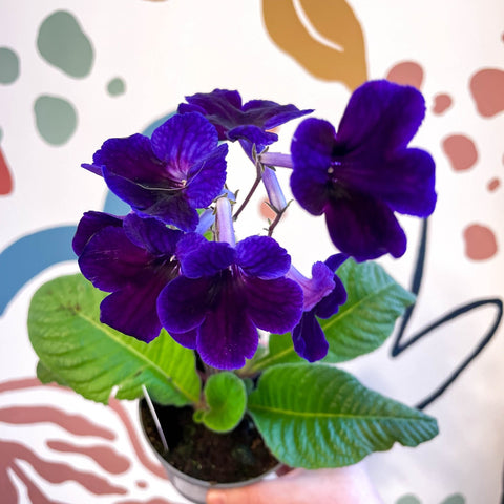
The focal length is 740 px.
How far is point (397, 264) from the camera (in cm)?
69.9
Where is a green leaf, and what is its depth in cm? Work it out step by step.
Position in the image: (330, 418)
Endpoints: (248, 405), (437, 433)
Size in pixels = sqrt((437 - 248)**2 + (433 - 405)**2) = 191 px
True size ~ 13.1 cm
Depth = focal length * true size / size in pixels = 740 * 13.1 / 191 = 50.8 cm
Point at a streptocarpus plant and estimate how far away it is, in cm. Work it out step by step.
Position in the image: (249, 279)
Endpoints: (44, 380), (432, 163)
Size in pixels = sqrt((432 - 44)**2 + (380 - 163)**2) = 445 px
True size ~ 25.1 cm
Depth = focal length * true size / size in pixels = 740 * 25.1 / 445 = 41.7 cm
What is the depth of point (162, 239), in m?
0.396
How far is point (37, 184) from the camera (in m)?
0.684
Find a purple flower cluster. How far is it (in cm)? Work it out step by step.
Position in the image: (247, 267)
Endpoints: (96, 286), (420, 150)
Size in pixels = sqrt((420 - 96)**2 + (286 - 150)**2) = 351 px
True size ~ 18.9 cm
Depth = focal length * true size / size in pixels = 740 * 18.9 / 351 = 39.8 cm
